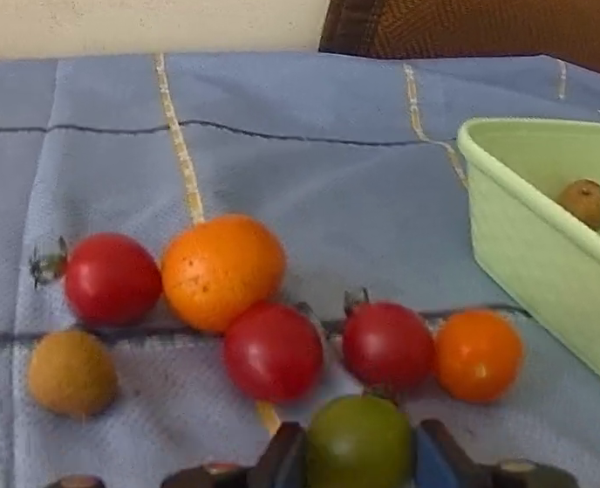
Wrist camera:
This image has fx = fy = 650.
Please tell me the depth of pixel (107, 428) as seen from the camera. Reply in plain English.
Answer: The distance between the lens and pixel (107, 428) is 16.3 cm.
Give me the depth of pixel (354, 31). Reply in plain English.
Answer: The z-distance from the camera to pixel (354, 31) is 42.9 cm.
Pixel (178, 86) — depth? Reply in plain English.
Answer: Looking through the camera, pixel (178, 86) is about 38.0 cm away.
